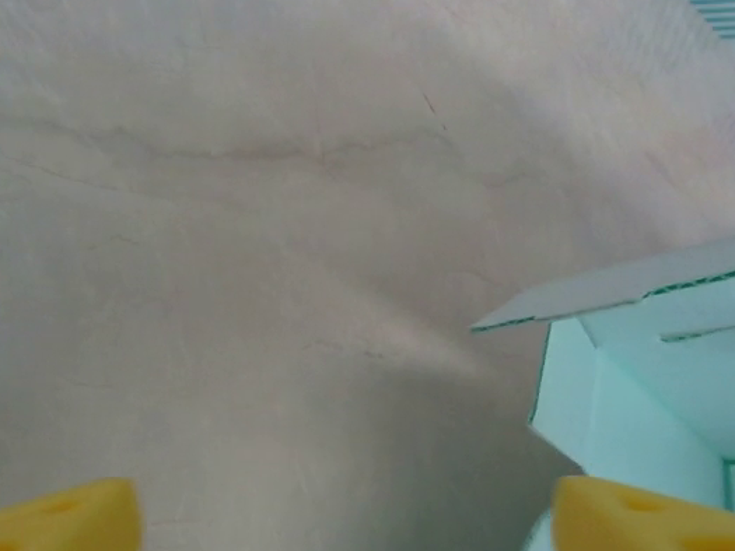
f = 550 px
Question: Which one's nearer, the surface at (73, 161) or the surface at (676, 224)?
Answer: The surface at (73, 161).

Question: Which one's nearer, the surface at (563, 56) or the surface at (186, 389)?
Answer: The surface at (186, 389).

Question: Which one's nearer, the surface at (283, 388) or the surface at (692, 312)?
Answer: The surface at (692, 312).

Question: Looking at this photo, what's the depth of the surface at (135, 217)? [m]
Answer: Approximately 0.156 m.

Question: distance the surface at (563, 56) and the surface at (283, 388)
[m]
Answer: Approximately 0.256 m.

